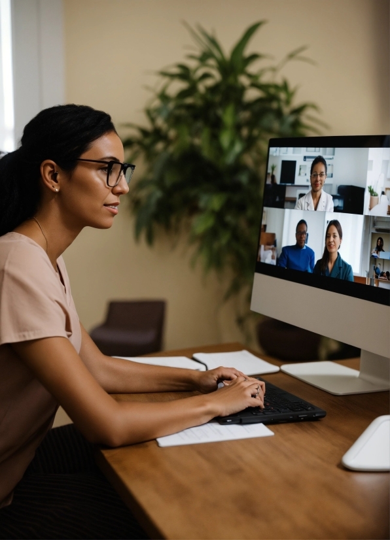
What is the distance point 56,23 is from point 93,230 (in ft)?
3.70

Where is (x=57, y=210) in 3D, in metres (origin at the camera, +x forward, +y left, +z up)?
(1.21, 0.31, 0.13)

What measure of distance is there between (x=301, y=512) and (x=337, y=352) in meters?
2.22

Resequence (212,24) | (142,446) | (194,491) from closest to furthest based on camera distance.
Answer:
(194,491) → (142,446) → (212,24)

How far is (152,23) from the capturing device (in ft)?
10.0

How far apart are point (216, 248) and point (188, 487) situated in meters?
2.10

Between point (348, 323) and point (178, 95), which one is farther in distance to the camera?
point (178, 95)

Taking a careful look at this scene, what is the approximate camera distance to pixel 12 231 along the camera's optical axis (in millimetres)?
1197

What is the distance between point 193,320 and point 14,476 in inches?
92.0

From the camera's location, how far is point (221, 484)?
87 cm

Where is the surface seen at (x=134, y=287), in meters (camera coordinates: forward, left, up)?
(3.27, 0.37, -0.11)

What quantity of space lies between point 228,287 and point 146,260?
1.78 ft

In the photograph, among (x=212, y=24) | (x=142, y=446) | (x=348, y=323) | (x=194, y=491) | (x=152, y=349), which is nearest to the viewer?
(x=194, y=491)

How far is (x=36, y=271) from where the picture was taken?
3.44 feet

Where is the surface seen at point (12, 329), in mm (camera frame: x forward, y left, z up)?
(986, 334, -110)

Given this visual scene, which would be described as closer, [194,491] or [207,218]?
[194,491]

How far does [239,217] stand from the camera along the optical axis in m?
2.93

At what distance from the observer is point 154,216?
301 cm

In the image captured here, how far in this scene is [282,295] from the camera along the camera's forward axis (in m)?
1.48

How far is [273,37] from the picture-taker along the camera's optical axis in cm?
323

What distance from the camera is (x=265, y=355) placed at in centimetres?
163

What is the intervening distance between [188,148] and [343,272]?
1.77 m

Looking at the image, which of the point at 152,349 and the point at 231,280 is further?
the point at 231,280
